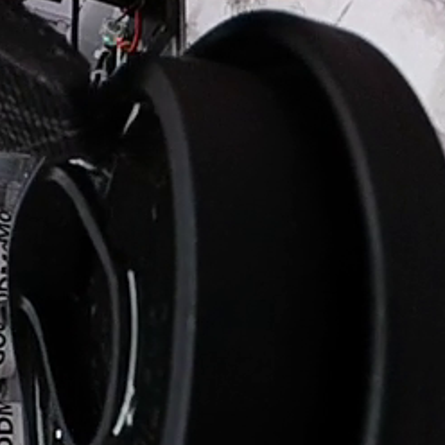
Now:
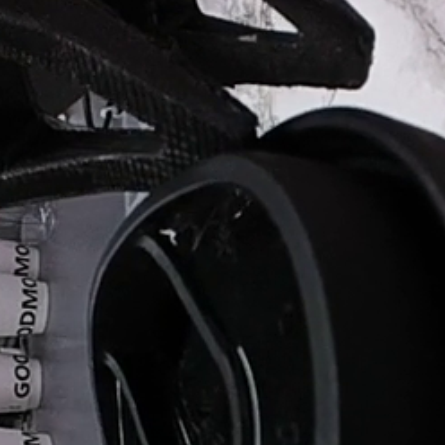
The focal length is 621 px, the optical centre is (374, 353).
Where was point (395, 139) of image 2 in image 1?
moved
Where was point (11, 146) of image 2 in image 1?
moved
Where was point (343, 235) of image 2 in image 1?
moved
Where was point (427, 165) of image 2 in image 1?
moved
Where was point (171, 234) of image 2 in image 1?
moved
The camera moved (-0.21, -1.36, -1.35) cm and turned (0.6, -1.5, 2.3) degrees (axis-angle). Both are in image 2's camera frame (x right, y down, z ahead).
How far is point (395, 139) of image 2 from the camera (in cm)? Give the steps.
Match in image 1: it moved, so can't triangulate
Depth ≈ 7.1 cm
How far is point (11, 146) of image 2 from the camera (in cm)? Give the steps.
Match in image 1: it moved, so can't triangulate
Depth ≈ 10.9 cm
